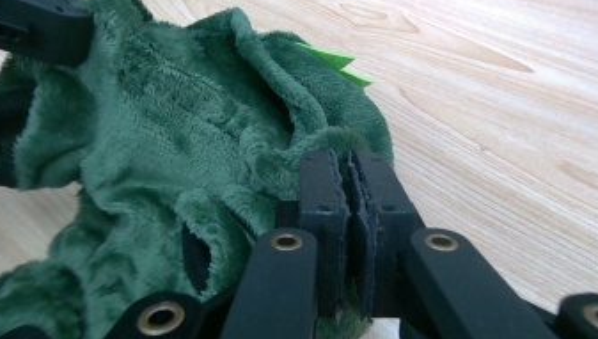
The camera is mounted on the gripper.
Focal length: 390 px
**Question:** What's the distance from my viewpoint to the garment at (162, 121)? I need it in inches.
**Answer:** around 5.4 in

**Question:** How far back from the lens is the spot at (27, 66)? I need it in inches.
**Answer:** around 5.9 in

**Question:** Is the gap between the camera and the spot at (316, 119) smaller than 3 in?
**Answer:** no

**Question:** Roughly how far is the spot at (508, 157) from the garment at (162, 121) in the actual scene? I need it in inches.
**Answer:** around 6.3 in

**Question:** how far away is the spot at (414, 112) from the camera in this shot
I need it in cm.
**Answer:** around 21.2 cm

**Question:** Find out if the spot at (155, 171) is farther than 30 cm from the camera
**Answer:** no

